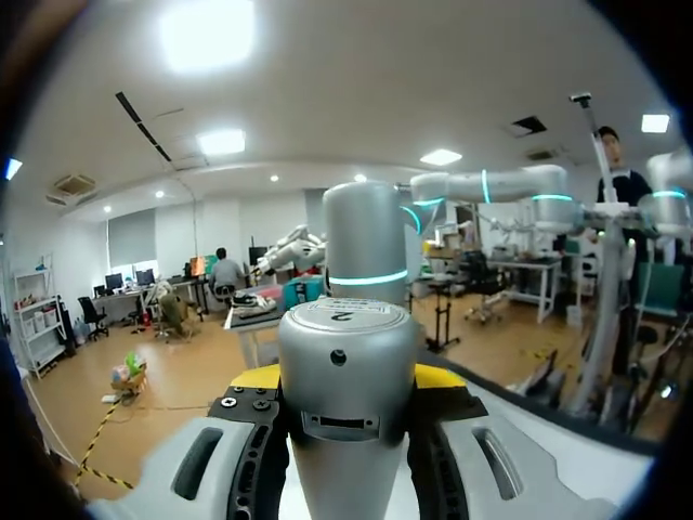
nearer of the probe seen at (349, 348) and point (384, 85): The probe seen at (349, 348).
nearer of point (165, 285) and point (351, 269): Point (351, 269).
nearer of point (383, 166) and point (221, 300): Point (221, 300).
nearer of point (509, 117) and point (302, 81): Point (302, 81).
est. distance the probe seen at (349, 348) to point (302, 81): 2.33 m.
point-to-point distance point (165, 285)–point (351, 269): 4.06 m.
